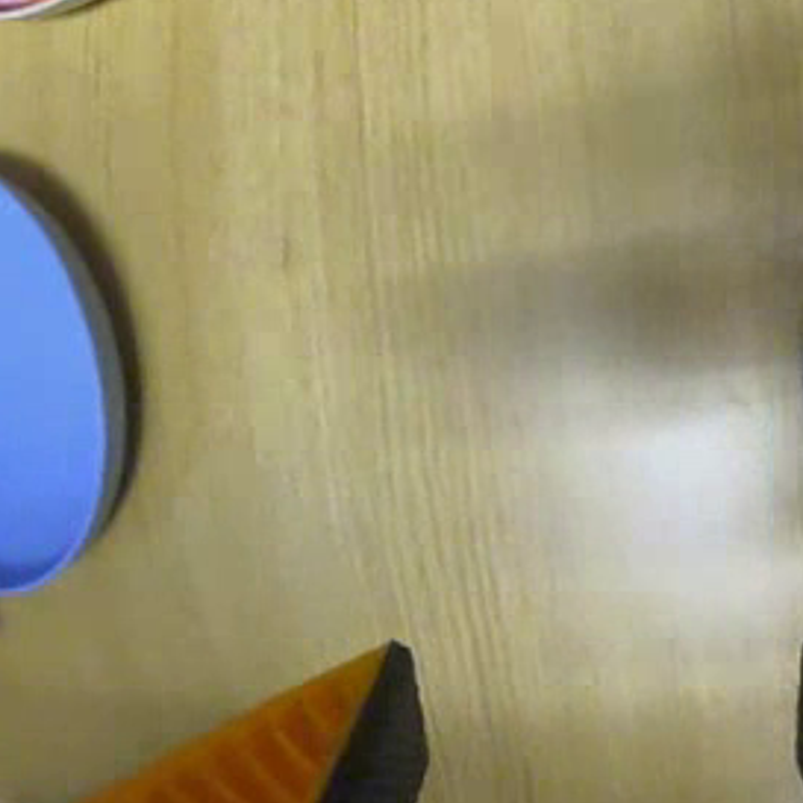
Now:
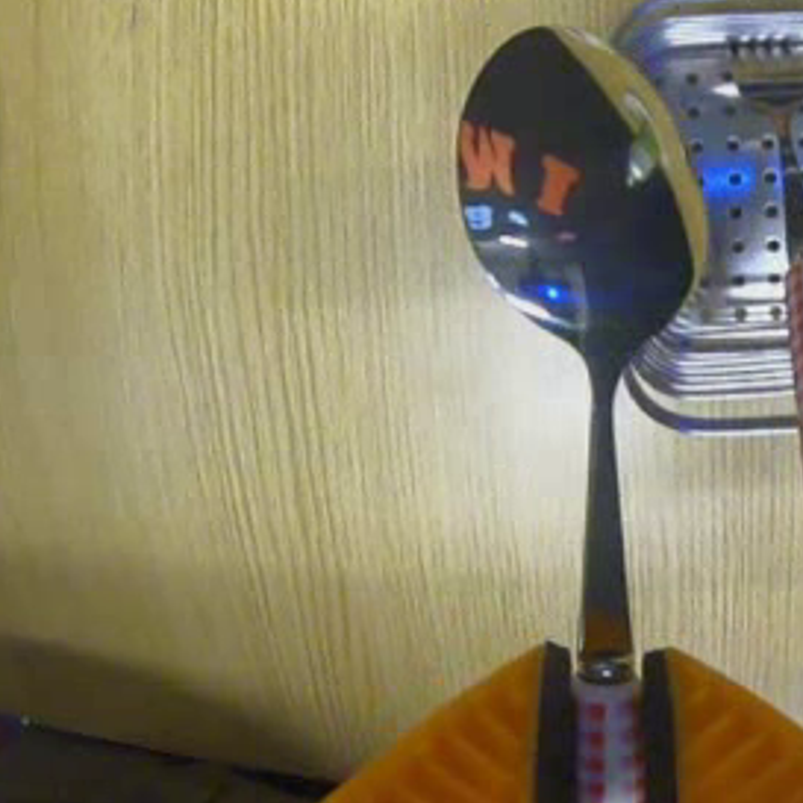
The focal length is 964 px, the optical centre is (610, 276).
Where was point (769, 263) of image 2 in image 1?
out of view
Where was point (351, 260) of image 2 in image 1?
[526, 495]
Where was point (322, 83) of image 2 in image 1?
[490, 320]
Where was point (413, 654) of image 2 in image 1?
out of view
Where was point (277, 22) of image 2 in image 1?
[438, 258]
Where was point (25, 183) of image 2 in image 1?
[187, 409]
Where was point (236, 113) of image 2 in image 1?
[405, 348]
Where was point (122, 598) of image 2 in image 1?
hidden
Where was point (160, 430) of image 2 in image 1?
[347, 643]
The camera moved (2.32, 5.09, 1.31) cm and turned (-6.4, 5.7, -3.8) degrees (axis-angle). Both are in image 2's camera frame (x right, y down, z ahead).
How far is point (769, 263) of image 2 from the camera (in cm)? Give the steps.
In image 1: out of view, so can't triangulate
Depth ≈ 27.8 cm
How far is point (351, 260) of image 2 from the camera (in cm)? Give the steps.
In image 1: (526, 495)
Lens distortion: too large to triangulate
Depth ≈ 31.2 cm
